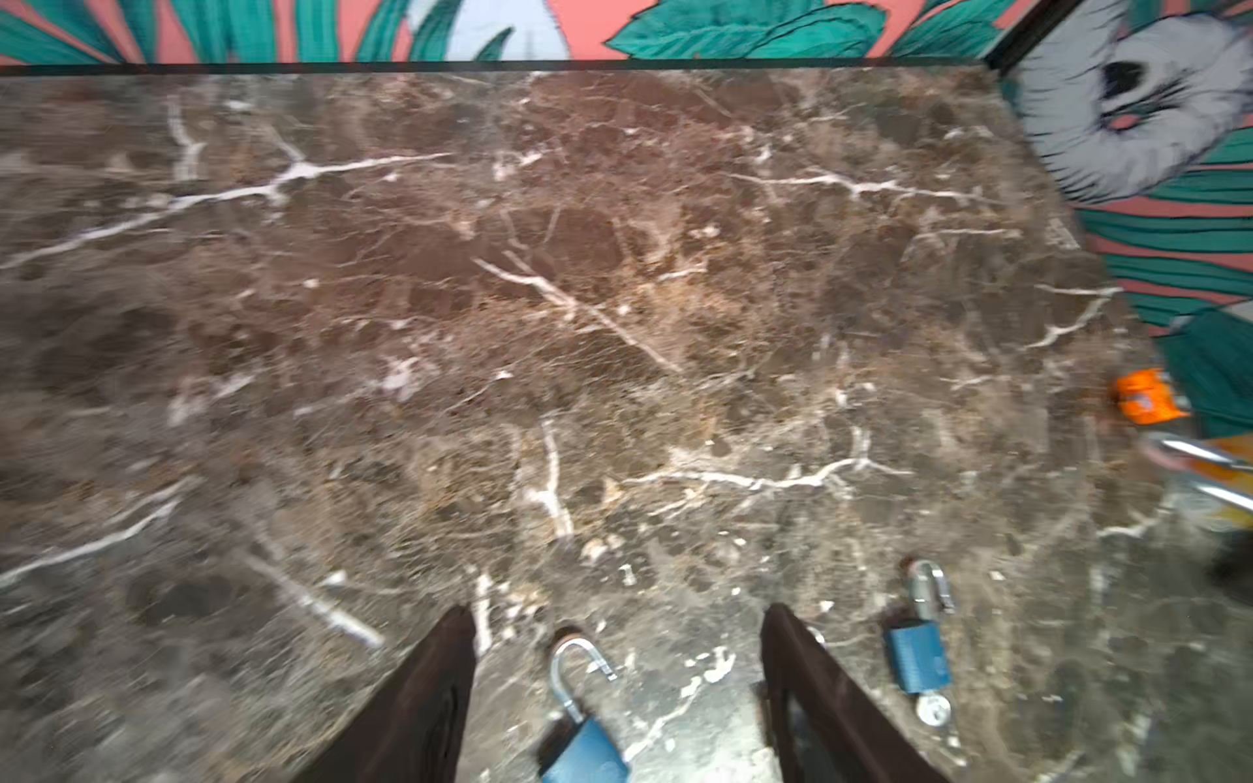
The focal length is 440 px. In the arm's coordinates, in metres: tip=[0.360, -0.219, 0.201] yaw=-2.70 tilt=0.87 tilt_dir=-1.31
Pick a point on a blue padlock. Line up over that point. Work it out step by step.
Blue padlock: pixel (586, 746)
Where the gripper would land: (544, 590)
Gap right in the image ~ 0.024 m
Gap up in the image ~ -0.070 m
Image right, in the arm's axes = (cos(yaw), sin(yaw)) = (cos(-2.70), sin(-2.70)) = (-0.904, -0.427)
Image up, in the arm's axes = (-sin(yaw), cos(yaw)) = (0.427, -0.904)
Move = gap right * image right + gap up * image up = 0.024 * (-0.904, -0.427) + (-0.070) * (0.427, -0.904) = (-0.052, 0.053) m
Target = tip + move = (0.360, -0.219) + (-0.052, 0.053) = (0.308, -0.166) m
Length of the move = sqrt((-0.052)**2 + 0.053**2) = 0.074 m
Lined up before the move (within 0.02 m)? 0.074 >= 0.02, so no
